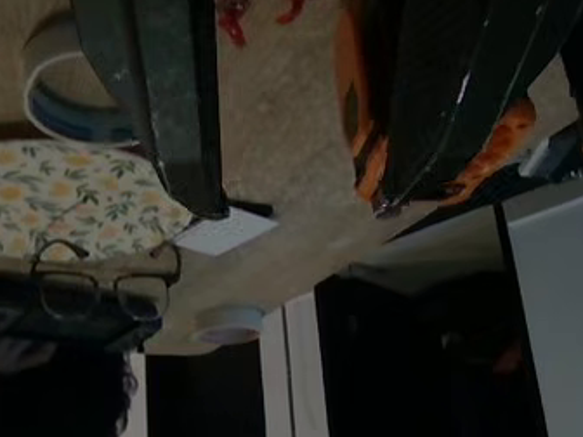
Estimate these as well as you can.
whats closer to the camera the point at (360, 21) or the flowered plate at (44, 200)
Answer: the point at (360, 21)
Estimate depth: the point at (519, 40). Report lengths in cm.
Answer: approx. 7.5 centimetres
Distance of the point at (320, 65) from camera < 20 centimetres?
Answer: no
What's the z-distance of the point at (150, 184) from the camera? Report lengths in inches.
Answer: approx. 18.5 inches
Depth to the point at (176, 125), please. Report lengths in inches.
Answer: approx. 3.2 inches
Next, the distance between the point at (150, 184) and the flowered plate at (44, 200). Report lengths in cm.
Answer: approx. 7.6 centimetres
